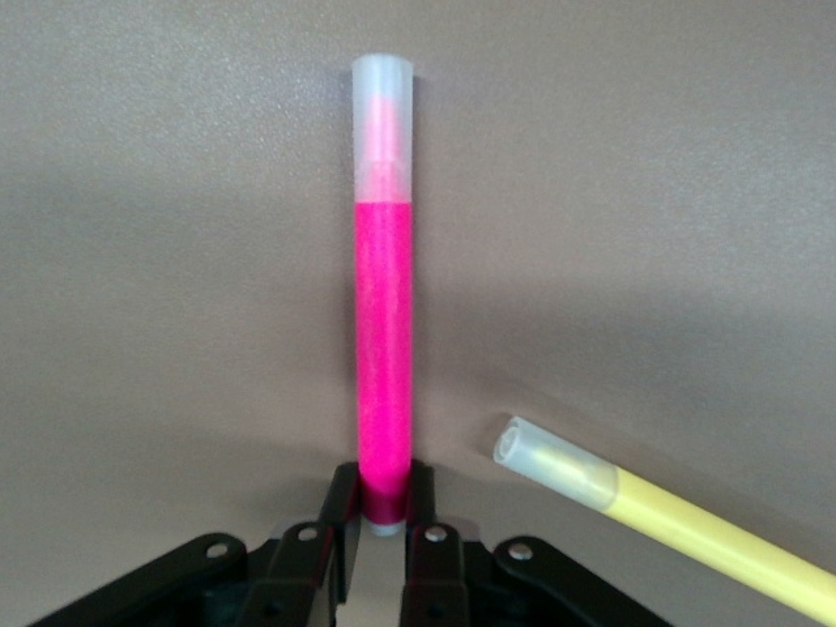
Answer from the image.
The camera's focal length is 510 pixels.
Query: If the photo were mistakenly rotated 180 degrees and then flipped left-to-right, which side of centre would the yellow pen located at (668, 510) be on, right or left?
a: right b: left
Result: a: right
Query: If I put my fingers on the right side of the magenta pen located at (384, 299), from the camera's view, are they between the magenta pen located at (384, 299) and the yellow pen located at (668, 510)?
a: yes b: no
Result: a: yes
